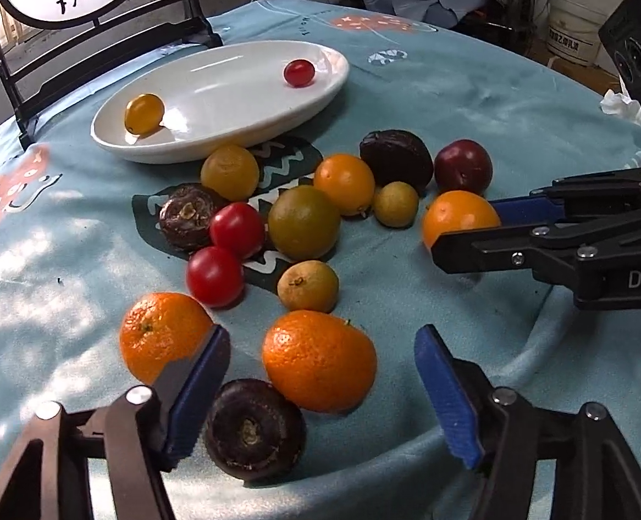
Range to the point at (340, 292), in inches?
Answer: Its depth is about 7 inches.
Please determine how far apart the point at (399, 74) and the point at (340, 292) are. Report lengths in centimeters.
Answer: Close to 27 centimeters.
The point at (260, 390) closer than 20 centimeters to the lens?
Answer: yes
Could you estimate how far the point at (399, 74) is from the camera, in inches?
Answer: Around 12 inches.
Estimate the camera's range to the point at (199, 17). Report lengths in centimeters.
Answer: Estimated at 43 centimeters.
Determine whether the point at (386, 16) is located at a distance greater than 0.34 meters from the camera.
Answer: yes
